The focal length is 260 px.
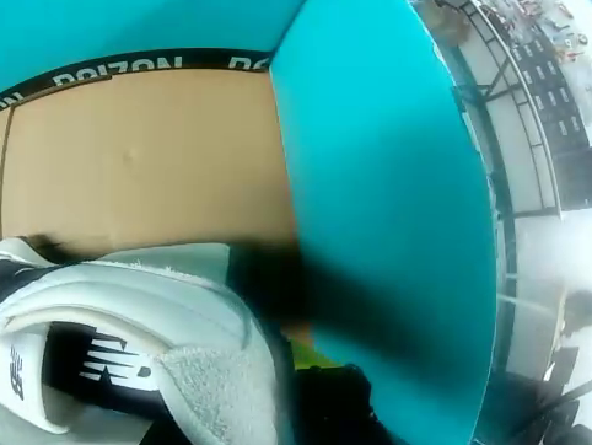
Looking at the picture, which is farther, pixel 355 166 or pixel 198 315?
pixel 355 166

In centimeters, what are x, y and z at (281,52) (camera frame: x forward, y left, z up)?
(17.8, 0.8, 13.8)

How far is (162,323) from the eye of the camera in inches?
2.56

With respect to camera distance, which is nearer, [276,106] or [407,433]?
[407,433]

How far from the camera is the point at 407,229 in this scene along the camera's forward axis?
10.1cm

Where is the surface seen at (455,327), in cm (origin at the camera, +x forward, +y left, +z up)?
(7.9, -6.1, -3.8)

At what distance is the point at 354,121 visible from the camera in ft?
0.405

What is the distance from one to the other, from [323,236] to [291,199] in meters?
0.049

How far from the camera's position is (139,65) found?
15.4cm

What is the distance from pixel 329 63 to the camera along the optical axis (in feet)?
0.424

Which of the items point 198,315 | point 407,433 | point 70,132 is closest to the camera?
point 198,315

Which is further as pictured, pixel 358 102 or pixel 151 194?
pixel 151 194

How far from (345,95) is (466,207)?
8.5 cm

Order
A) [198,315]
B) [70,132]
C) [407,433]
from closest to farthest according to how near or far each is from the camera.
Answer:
[198,315], [407,433], [70,132]

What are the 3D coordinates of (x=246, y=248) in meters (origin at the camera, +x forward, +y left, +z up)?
(0.184, 0.036, -0.019)

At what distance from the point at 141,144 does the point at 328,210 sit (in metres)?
0.142

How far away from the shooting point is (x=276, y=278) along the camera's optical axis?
19.1 centimetres

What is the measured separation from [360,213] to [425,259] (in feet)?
0.152

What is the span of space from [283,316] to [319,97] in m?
0.156

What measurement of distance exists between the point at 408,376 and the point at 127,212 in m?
0.198

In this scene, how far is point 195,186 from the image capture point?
0.573 feet

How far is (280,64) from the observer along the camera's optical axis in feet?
0.606

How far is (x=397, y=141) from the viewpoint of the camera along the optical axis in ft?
0.327
